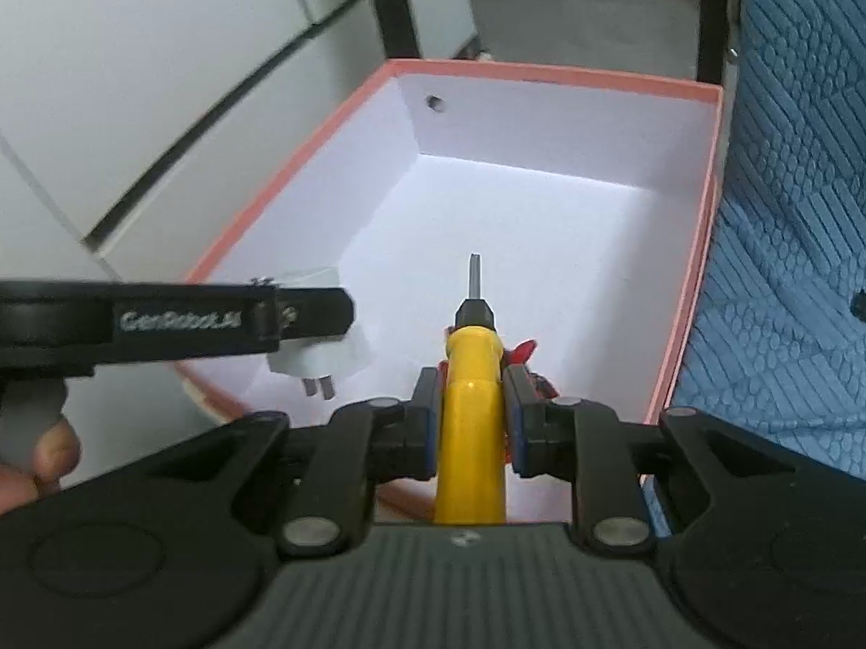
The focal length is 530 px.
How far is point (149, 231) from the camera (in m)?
0.43
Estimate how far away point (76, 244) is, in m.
0.36
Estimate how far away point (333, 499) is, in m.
0.06
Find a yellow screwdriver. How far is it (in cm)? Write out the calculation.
Position in the image: (471, 390)
Edges: (444, 389), (502, 389)
Size in pixels = 502 - 444 = 58 px
Physical size ≈ 1.4 cm
Distance = focal length · physical size / size in pixels = 530 · 1.4 / 58 = 12.8 cm
